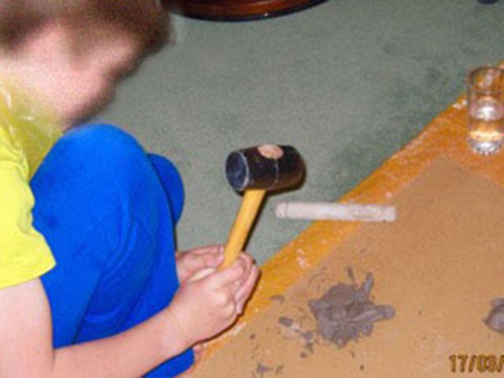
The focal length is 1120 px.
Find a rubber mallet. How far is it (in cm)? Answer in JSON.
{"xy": [256, 185], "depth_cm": 135.6}
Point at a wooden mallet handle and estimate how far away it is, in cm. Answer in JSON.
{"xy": [242, 224], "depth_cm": 138.3}
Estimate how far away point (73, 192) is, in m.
1.286
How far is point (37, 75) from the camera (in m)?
1.291
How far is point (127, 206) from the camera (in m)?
1.304
